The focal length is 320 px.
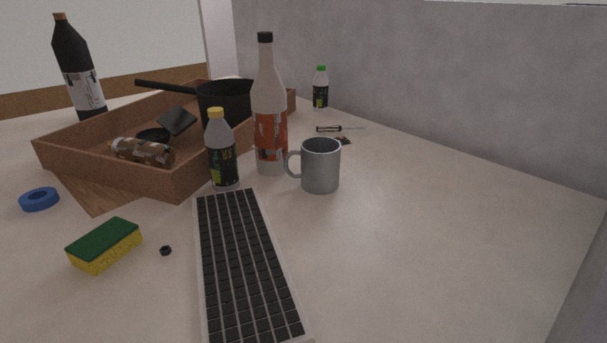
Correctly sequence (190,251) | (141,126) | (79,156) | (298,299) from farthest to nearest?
(141,126), (79,156), (190,251), (298,299)

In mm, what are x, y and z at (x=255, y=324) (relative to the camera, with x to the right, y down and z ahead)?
(-59, 192, 404)

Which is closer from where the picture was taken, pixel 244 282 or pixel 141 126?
pixel 244 282

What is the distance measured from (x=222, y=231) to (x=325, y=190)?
0.227 meters

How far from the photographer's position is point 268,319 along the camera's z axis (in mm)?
407

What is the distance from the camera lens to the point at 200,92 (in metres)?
0.977

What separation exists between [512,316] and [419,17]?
0.722 metres

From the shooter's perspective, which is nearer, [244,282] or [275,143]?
[244,282]

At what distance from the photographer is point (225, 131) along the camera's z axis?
62.7cm

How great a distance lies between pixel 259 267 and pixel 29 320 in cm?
30.5

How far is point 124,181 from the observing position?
672mm

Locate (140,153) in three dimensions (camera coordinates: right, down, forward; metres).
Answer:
(-0.369, -0.041, 0.733)

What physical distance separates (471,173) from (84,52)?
111.3cm

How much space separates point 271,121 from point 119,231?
34.1 centimetres

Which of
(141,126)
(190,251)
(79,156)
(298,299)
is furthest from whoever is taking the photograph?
(141,126)

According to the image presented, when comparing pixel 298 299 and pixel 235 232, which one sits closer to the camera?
pixel 298 299

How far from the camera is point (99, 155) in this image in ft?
2.194

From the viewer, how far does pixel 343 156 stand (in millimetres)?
825

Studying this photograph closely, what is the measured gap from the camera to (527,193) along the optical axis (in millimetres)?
678

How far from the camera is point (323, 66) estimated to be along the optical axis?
1.039 meters

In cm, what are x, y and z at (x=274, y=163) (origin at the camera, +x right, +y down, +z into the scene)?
(-6.5, -1.8, 72.1)

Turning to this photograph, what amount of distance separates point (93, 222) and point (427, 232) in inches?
24.01

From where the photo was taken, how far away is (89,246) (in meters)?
0.492
